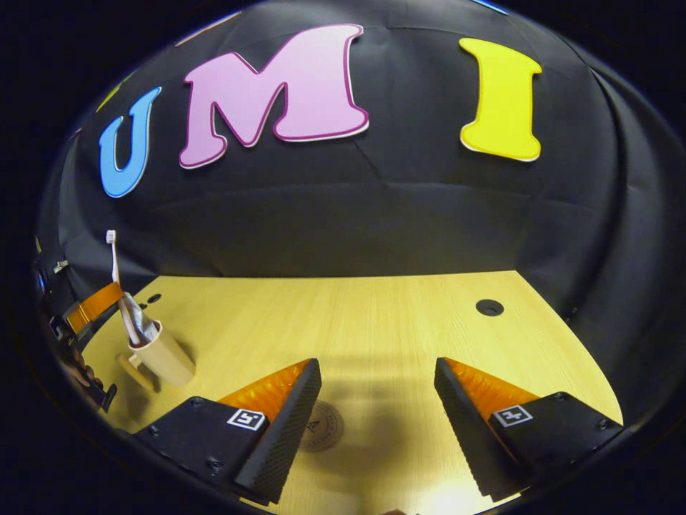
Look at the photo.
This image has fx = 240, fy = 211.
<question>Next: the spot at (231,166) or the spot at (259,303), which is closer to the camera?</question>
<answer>The spot at (231,166).</answer>
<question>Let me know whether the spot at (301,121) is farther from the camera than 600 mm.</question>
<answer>No.</answer>
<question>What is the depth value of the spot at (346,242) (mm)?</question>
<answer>451 mm.</answer>
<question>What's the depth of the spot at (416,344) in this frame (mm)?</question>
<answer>305 mm.</answer>
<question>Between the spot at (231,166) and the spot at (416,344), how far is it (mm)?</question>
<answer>464 mm.</answer>
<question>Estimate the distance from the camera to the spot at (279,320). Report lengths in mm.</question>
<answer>403 mm.</answer>
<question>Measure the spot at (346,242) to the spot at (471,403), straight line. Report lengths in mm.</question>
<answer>396 mm.</answer>
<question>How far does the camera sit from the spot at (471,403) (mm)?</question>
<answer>74 mm.</answer>
